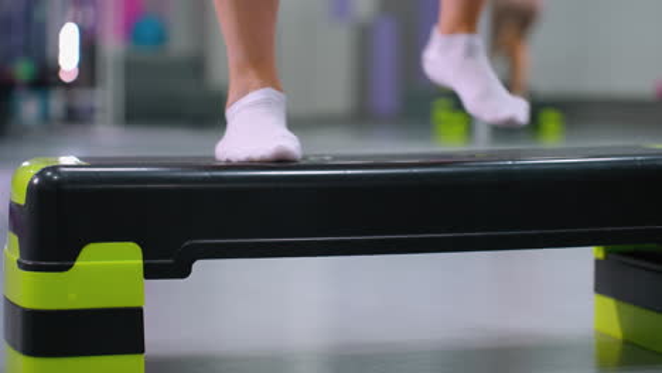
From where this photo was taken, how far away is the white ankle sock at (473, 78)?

Around 98.0 in

